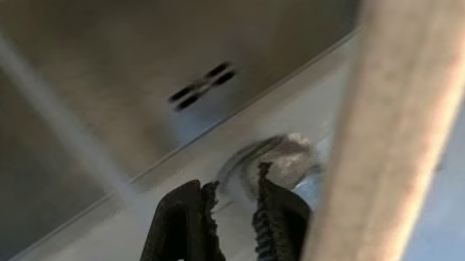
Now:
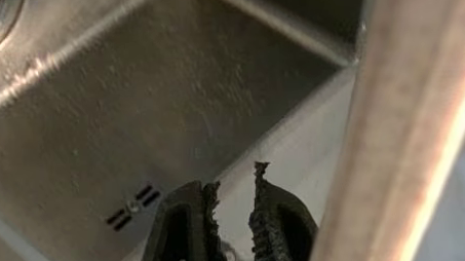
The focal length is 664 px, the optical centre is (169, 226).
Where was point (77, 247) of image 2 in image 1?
[133, 123]
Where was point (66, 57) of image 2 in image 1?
out of view
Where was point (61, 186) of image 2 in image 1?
[124, 51]
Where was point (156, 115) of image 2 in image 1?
out of view
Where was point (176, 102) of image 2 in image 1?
out of view
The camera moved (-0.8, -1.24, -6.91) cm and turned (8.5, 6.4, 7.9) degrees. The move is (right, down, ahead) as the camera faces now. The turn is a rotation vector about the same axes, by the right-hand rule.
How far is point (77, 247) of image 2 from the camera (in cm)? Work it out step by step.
In image 1: (133, 123)
Lens distortion: small
With the camera's turn undone = (133, 123) rotated by (-8.5, -6.4, -7.9) degrees = (52, 232)
Shift in x = 52 − 77 = -25 px
Pixels from centre = 52 − 169 = -117 px
Depth = (focal length × move right − pixels from centre × move ahead) ÷ shift = (664 × (-0.8) − (-117) × (-6.91)) ÷ (-25) = (-531.2 − 808.47) ÷ (-25) = -1339.67 ÷ (-25) = 53.6 cm
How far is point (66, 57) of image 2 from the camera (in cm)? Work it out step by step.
In image 1: out of view, so can't triangulate
Estimated depth ≈ 62.1 cm
